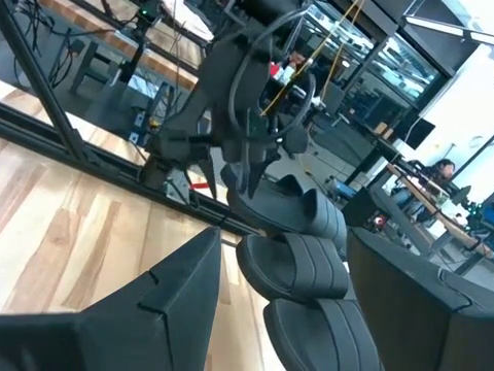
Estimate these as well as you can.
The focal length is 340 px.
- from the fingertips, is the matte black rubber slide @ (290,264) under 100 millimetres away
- no
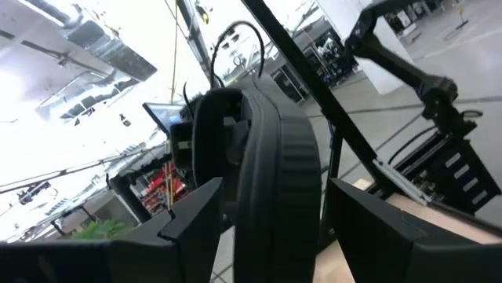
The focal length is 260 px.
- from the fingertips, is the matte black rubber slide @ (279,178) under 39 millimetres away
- yes
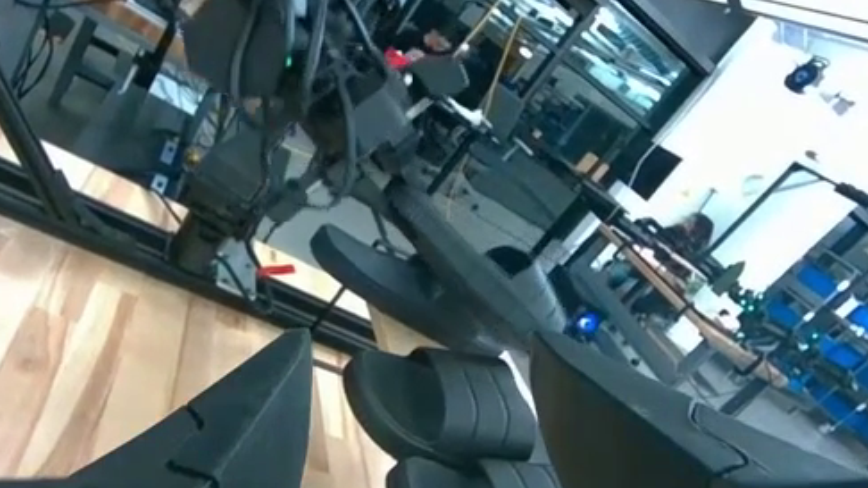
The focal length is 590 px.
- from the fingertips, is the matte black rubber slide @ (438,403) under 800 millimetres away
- yes
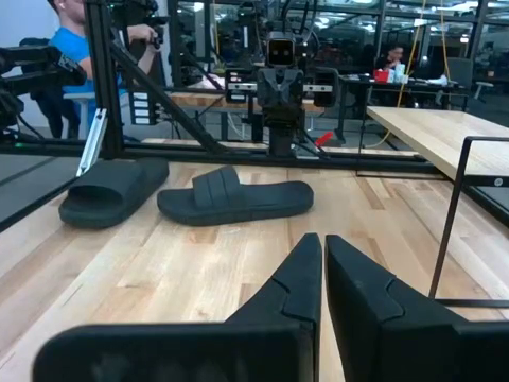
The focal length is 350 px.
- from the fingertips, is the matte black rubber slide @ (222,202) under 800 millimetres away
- yes
